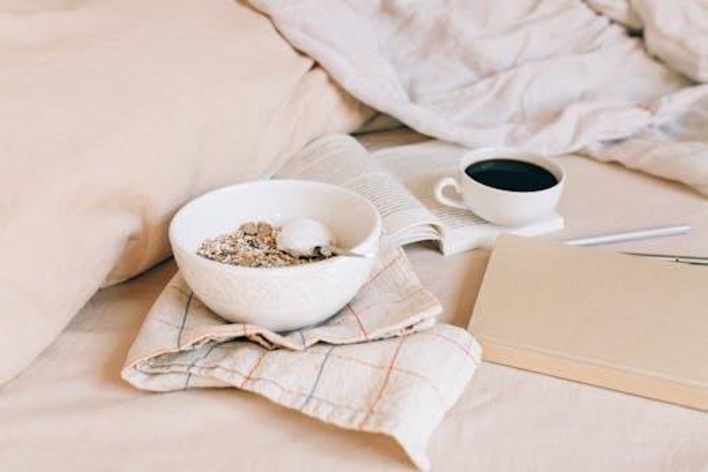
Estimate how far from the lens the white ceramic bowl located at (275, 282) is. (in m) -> Maybe 0.651 meters.
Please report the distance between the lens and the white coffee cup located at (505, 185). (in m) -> About 0.840 meters.
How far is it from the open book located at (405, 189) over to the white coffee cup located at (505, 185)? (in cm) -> About 8.5 centimeters apart.
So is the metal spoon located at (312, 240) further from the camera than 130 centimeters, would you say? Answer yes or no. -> No
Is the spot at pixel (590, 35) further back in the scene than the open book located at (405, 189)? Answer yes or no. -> Yes
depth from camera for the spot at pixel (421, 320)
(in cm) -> Approximately 67.9 centimeters.
